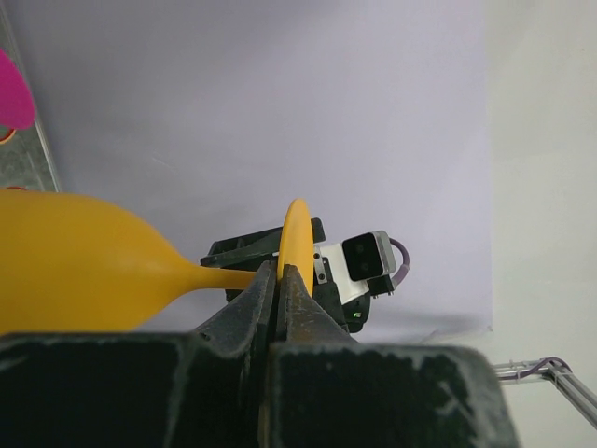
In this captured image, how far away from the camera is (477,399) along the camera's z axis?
0.109 ft

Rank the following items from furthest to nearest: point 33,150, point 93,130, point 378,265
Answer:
point 93,130
point 33,150
point 378,265

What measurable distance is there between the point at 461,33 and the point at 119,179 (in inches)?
29.16

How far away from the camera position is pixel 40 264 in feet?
0.480

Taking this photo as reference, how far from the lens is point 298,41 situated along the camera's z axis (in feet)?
2.267

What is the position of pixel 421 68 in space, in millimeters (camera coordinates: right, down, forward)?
(238, -305, 700)

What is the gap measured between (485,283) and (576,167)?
0.309 metres

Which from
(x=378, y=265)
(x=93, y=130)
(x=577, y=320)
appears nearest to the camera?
(x=378, y=265)

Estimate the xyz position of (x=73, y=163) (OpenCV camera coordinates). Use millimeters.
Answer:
(-475, -133, 766)

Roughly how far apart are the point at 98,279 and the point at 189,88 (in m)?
0.650

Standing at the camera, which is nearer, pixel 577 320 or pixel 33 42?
pixel 33 42

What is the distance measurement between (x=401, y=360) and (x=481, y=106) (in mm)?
812

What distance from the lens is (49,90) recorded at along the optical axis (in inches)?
29.01

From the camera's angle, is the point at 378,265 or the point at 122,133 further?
the point at 122,133

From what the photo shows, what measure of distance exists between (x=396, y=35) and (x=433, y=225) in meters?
0.389

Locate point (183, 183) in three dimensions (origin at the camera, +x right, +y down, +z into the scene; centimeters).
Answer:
(-24.0, -9.0, 76.4)

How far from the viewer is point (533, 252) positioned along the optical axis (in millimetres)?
819

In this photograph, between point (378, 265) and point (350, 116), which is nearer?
point (378, 265)

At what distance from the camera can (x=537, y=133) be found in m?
0.746

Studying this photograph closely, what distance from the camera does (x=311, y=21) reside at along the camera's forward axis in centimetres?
68.3

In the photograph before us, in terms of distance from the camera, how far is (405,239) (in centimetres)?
79.5

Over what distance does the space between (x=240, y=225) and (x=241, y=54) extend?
340 mm

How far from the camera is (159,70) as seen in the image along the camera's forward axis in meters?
0.716
